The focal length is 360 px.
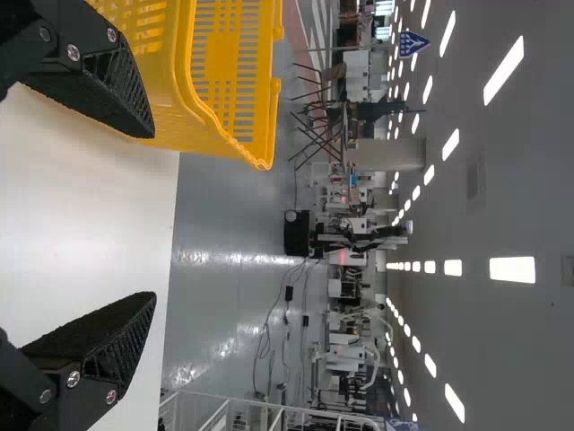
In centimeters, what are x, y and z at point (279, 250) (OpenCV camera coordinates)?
(-14.1, 44.6, 430.5)

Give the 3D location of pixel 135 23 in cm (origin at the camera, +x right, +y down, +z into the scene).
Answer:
(-12.3, -15.1, 27.8)

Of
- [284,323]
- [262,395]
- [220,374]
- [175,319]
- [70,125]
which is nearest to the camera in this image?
[70,125]

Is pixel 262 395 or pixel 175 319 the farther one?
pixel 262 395

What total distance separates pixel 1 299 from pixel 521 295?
453.6 centimetres

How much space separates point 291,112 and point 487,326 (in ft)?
12.913

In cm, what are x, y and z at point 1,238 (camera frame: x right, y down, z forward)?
(-25.6, 2.2, 30.9)

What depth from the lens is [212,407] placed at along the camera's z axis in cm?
247.3

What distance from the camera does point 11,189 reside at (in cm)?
31.5

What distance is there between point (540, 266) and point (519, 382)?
1394 mm

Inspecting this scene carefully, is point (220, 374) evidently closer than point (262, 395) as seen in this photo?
Yes

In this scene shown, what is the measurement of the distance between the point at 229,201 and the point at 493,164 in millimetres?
3704

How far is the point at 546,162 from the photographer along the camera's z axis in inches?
132.02

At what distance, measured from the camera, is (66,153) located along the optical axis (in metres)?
0.373

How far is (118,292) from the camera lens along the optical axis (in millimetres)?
474

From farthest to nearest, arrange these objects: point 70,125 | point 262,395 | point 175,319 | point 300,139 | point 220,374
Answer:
point 300,139 > point 262,395 > point 220,374 > point 175,319 > point 70,125

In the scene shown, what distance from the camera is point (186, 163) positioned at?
6.853ft

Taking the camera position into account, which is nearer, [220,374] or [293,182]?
[220,374]

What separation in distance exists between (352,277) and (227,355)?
6.537m

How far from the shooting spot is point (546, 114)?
336.3 centimetres

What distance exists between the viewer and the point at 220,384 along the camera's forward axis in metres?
2.619

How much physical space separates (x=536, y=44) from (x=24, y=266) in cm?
461.6

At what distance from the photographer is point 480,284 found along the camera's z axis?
5046 mm
